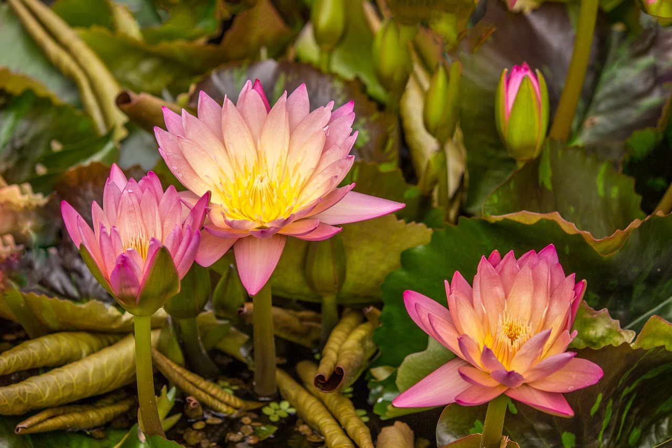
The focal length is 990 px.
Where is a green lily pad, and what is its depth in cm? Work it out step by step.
Location: (570, 191)
Edges: (499, 186), (639, 200)
Apparent span = sqrt((639 - 499)**2 + (200 - 186)**2) = 141 px
Real span ~ 9.8 cm
Distance = focal length * real span / apparent span = 990 * 9.8 / 141 = 68.8 cm
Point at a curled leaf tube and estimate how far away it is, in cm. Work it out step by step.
Location: (76, 416)
Edges: (14, 430), (136, 402)
Apparent span = sqrt((136 - 14)**2 + (430 - 402)**2) = 125 px
Real span ~ 7.8 cm
Distance = focal length * real span / apparent span = 990 * 7.8 / 125 = 61.8 cm
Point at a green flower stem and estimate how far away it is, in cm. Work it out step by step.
Location: (146, 376)
Edges: (139, 315), (151, 434)
Apparent span = sqrt((151 - 139)**2 + (434 - 315)**2) = 120 px
Real span ~ 6.6 cm
Distance = focal length * real span / apparent span = 990 * 6.6 / 120 = 54.5 cm
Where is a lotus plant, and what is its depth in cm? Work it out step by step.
Location: (264, 185)
Edges: (256, 80), (273, 392)
Apparent span = sqrt((273 - 256)**2 + (392 - 80)**2) = 312 px
Real span ~ 17.6 cm
Distance = focal length * real span / apparent span = 990 * 17.6 / 312 = 55.8 cm
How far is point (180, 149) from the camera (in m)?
0.55
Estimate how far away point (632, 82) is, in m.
0.83
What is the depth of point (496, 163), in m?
0.82
